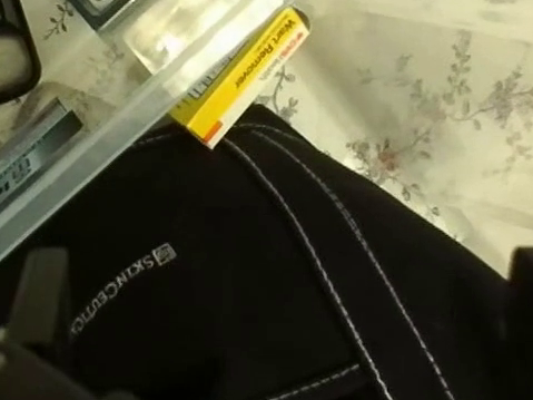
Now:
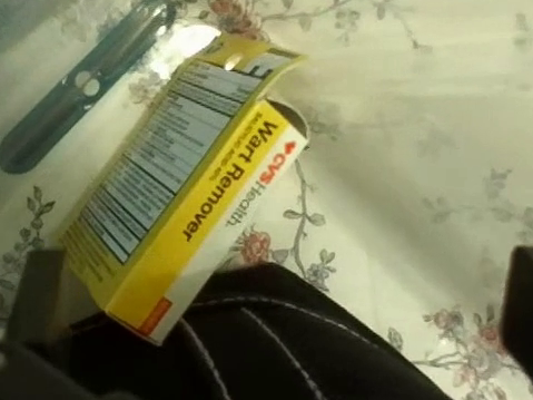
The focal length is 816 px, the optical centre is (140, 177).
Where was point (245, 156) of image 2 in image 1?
[275, 40]
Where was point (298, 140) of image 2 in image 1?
[304, 32]
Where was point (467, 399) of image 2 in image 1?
hidden
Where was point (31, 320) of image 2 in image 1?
on the gripper
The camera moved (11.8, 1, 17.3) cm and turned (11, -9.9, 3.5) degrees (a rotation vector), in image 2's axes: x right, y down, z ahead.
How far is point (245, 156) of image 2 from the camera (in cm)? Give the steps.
In image 1: (275, 40)
Lens distortion: small
Corrected for the turn = (275, 40) rotated by (-11, 9.9, -3.5) degrees = (419, 183)
Shift in x = 419 - 245 = 174 px
Pixels from centre = 419 - 140 = 279 px
Depth = (focal length · move right - pixels from centre · move ahead) / shift = (816 · 11.8 - 279 · 17.3) / 174 = (9628.8 - 4826.7) / 174 = 4802.1 / 174 = 27.6 cm
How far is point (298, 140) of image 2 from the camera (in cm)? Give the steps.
In image 1: (304, 32)
Lens distortion: small
Corrected for the turn = (304, 32) rotated by (-11, 9.9, -3.5) degrees = (449, 173)
Shift in x = 449 - 298 = 151 px
Pixels from centre = 449 - 140 = 309 px
Depth = (focal length · move right - pixels from centre · move ahead) / shift = (816 · 11.8 - 309 · 17.3) / 151 = (9628.8 - 5345.7) / 151 = 4283.1 / 151 = 28.4 cm
